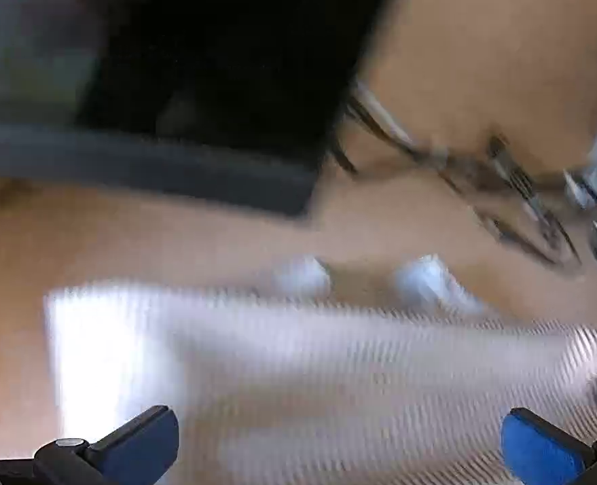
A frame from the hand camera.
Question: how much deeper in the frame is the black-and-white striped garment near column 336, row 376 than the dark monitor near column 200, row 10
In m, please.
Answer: 0.068 m

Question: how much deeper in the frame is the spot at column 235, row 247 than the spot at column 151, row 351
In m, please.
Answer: 0.107 m

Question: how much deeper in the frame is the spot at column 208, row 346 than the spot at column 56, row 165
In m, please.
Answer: 0.036 m

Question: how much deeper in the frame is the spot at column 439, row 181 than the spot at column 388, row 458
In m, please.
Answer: 0.229 m

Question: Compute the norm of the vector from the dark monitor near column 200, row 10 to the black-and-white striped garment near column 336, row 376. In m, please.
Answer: 0.138 m

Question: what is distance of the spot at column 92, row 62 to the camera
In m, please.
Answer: 0.124 m

